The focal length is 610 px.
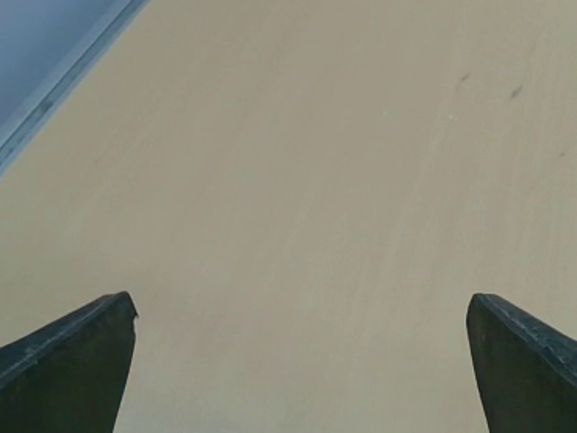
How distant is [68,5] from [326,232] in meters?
0.23

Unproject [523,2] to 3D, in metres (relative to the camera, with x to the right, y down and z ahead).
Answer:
(0.170, -0.155, 0.438)

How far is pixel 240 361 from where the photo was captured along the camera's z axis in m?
0.27

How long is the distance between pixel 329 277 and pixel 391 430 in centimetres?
7.9

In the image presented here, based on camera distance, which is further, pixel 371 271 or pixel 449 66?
pixel 449 66

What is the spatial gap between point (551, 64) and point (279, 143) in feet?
0.64

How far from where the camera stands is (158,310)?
0.29m

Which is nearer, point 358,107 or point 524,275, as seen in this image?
point 524,275

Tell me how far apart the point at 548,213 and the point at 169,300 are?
0.20 metres

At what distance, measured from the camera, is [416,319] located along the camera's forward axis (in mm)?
287

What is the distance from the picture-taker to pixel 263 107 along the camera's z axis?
1.209 feet

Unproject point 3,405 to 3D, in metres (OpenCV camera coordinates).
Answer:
(-0.043, 0.029, 0.093)

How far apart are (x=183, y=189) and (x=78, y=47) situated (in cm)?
14.3

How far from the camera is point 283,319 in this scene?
0.29 metres

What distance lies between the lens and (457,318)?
0.29m

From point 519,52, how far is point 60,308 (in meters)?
0.32

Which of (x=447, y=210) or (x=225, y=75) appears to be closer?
(x=447, y=210)

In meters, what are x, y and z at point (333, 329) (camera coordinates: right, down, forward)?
(0.021, 0.053, 0.284)

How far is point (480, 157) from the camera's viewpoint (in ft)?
1.14

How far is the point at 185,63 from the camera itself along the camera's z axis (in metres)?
0.39

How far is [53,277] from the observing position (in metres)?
0.30

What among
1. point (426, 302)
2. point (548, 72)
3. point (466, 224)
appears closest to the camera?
point (426, 302)

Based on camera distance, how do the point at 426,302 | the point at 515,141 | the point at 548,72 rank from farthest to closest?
the point at 548,72
the point at 515,141
the point at 426,302
